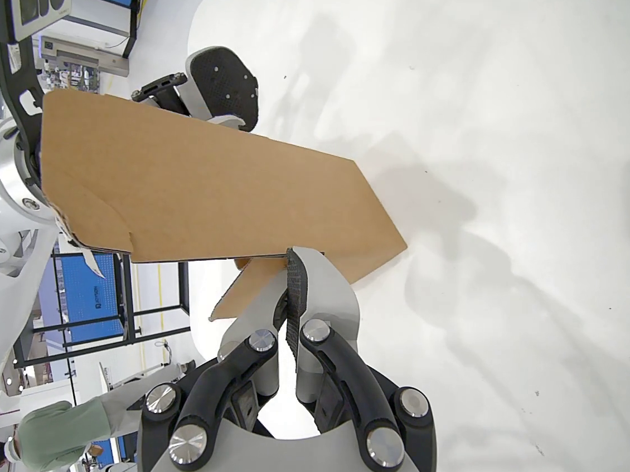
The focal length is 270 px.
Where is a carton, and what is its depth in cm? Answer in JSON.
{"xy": [209, 191], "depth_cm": 11.5}
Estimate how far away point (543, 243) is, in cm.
12.1
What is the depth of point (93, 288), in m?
3.04
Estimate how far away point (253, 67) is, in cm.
29.3
